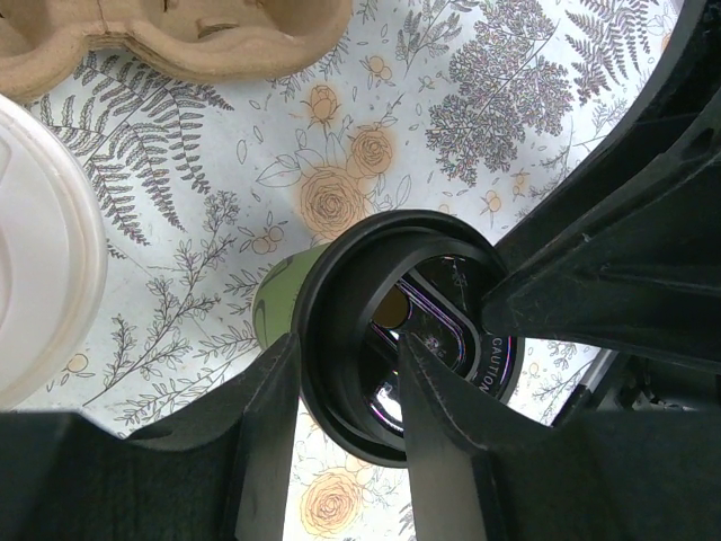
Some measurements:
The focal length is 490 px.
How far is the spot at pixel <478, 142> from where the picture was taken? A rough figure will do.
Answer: 33 cm.
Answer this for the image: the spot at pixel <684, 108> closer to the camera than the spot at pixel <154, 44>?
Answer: Yes.
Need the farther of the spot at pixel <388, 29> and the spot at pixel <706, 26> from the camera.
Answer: The spot at pixel <388, 29>.
